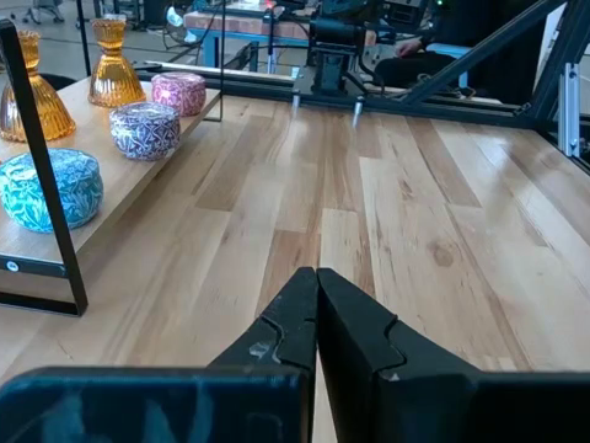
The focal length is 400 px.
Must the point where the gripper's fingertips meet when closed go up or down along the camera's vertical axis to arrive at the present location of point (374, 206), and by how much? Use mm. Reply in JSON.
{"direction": "up", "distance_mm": 36}

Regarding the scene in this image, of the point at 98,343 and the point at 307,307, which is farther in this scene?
the point at 98,343

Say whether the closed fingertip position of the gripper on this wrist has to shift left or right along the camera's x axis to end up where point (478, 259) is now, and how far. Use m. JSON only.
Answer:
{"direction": "right", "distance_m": 0.159}

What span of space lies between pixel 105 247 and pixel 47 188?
0.410 ft

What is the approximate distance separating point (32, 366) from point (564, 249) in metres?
0.452

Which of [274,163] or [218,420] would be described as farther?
[274,163]

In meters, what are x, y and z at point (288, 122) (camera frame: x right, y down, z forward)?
(-0.011, -0.156, 0.629)

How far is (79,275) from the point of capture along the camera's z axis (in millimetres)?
249

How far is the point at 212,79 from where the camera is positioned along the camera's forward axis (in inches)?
29.51

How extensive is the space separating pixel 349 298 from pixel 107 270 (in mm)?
268

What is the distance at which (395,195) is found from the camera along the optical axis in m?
0.452

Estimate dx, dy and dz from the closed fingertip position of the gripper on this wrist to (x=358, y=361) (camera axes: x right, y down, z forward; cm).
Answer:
(0.5, 0.4, -4.1)

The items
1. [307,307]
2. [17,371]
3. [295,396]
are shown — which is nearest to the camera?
[295,396]

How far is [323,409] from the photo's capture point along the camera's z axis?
0.225 m

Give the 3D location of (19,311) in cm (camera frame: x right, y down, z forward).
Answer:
(-18.6, 6.1, 25.9)

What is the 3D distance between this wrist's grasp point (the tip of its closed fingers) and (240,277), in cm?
20.9

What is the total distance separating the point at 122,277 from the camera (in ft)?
0.972

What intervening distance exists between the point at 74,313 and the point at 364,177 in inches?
13.38

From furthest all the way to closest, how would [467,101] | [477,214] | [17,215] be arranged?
[467,101] > [477,214] > [17,215]

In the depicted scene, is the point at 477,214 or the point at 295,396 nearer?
the point at 295,396

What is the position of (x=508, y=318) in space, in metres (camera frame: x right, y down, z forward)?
(0.161, 0.073, 0.303)

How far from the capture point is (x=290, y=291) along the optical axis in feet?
0.295

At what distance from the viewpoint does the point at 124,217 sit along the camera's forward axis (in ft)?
1.193

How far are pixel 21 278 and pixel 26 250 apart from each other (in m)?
0.047

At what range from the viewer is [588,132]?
0.730 m

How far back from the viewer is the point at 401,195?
45.4 centimetres

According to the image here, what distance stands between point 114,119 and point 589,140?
2.611ft
